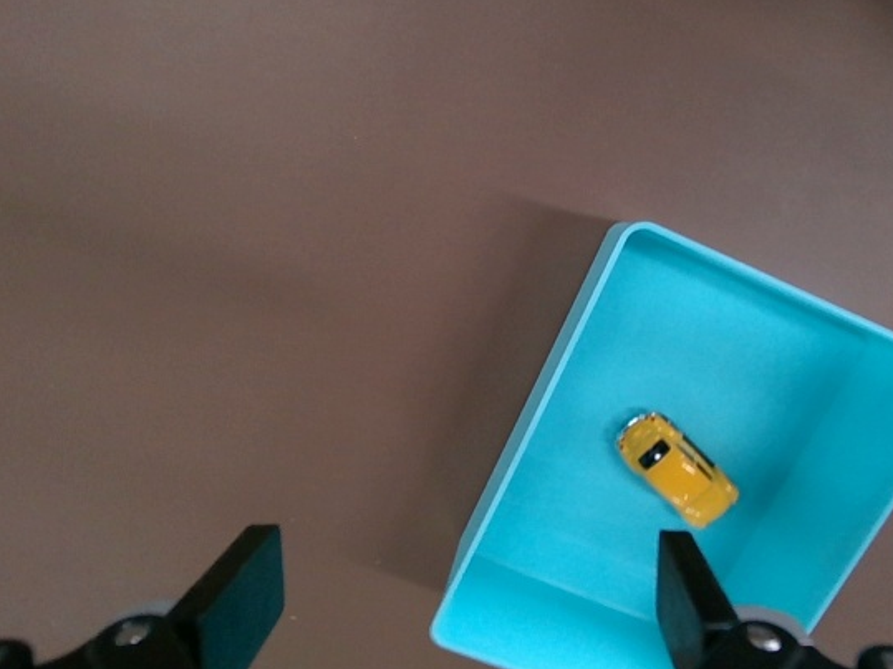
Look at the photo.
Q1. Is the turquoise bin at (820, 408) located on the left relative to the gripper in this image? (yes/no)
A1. No.

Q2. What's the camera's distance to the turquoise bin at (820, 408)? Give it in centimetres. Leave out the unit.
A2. 49.6

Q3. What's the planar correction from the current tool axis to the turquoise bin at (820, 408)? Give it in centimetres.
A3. right by 25.0, down by 5.4

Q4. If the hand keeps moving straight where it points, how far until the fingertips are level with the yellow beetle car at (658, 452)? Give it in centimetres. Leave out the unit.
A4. 30.5

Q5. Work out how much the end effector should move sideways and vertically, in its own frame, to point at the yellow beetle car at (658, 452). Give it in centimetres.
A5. right by 11.9, down by 8.2

